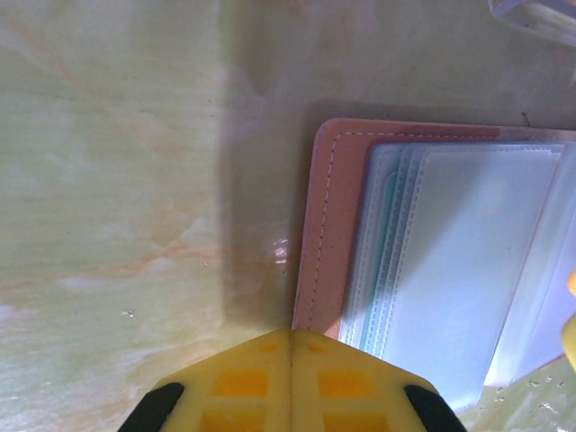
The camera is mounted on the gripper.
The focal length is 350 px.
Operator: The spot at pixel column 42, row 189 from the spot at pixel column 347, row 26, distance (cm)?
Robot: 6.7 centimeters
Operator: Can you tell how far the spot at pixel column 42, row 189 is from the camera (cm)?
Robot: 6.1 centimeters
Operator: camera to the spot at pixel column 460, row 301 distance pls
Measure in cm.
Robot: 10.7 centimeters
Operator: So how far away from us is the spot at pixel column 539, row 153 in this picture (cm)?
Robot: 9.8 centimeters
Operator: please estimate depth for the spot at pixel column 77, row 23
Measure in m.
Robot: 0.055 meters
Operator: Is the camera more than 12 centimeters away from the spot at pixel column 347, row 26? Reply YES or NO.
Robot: NO
